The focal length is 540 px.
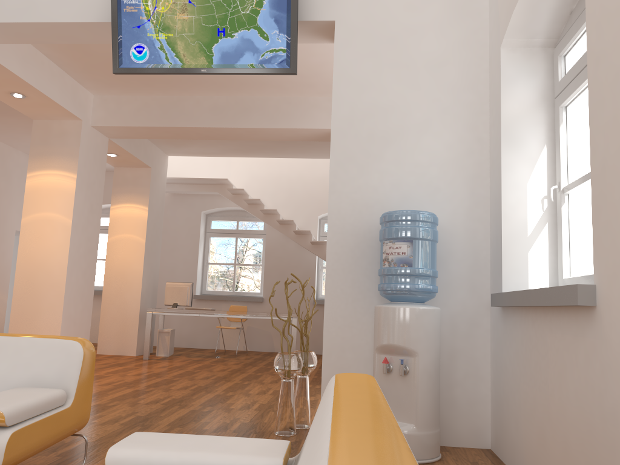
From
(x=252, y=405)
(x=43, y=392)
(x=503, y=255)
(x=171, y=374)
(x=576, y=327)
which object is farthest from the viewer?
(x=171, y=374)

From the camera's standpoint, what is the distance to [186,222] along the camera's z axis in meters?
10.5

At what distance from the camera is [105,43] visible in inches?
178

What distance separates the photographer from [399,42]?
3.94m

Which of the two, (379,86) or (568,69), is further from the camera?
(379,86)

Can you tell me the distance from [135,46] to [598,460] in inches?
150

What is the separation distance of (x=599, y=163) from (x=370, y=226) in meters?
1.87

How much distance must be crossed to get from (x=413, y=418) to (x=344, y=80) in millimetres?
2371

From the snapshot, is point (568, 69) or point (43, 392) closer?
point (43, 392)

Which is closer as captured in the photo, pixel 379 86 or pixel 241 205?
pixel 379 86

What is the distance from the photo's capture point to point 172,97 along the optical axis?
667 cm

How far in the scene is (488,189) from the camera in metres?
3.73

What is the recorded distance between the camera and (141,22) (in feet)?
13.0

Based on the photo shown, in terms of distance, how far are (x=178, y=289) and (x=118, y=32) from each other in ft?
16.7

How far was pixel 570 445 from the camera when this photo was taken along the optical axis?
7.29ft

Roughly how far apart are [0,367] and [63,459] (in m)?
0.63

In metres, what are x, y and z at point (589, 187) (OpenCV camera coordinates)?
(1.76, -0.28, 3.38)

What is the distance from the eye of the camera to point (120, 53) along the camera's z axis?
4.01 metres

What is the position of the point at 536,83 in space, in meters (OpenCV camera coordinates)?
(1.48, -0.97, 3.50)

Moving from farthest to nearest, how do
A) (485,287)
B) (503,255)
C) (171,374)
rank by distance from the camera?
1. (171,374)
2. (485,287)
3. (503,255)

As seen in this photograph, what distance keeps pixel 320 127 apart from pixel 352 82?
2.53 metres

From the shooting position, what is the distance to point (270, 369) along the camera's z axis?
7371 mm

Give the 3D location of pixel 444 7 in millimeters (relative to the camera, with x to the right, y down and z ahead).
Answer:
(986, -1653, 3947)
